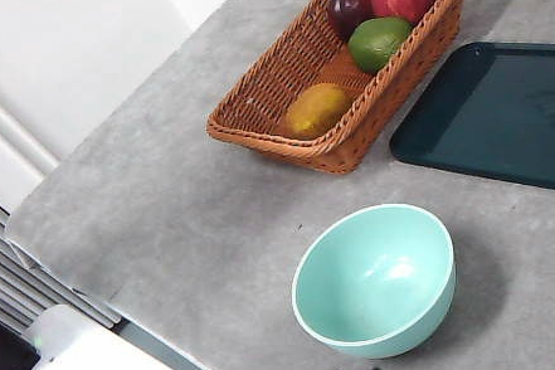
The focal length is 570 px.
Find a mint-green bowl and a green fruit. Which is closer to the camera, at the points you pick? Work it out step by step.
Mint-green bowl: at (375, 280), depth ≈ 44.3 cm
Green fruit: at (380, 44), depth ≈ 56.8 cm
Compare the depths: 44.3 < 56.8
Closer to the camera: mint-green bowl
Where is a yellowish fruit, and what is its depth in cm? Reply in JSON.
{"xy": [316, 108], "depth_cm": 54.5}
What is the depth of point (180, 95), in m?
0.807
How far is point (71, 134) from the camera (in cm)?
149.6
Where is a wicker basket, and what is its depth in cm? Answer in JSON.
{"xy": [296, 78], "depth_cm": 65.4}
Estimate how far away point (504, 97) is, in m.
0.523
